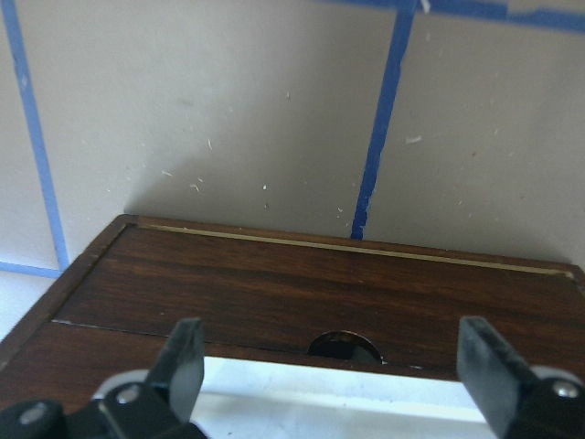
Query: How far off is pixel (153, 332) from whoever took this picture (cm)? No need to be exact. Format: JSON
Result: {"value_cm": 23}
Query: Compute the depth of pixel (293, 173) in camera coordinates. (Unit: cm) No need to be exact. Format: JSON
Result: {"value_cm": 30}
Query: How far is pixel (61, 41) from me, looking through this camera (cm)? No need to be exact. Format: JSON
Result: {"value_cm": 27}
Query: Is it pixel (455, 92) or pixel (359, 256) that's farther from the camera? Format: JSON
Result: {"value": "pixel (359, 256)"}
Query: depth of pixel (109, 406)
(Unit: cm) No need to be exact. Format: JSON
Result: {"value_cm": 9}
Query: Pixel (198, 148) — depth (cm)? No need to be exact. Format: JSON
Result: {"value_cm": 30}
